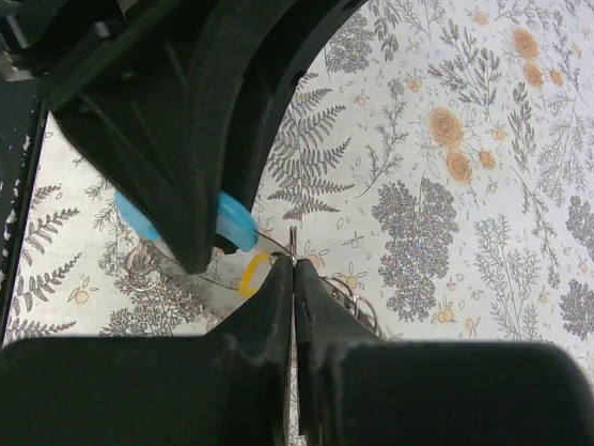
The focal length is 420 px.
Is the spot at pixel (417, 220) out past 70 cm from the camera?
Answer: no
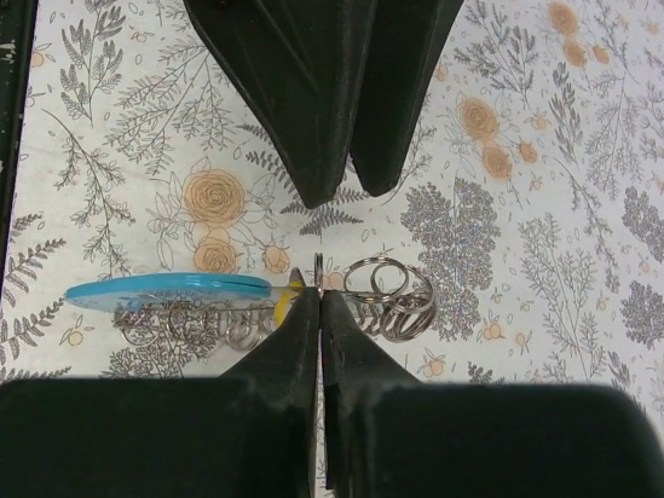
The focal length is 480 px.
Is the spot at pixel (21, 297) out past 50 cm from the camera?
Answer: no
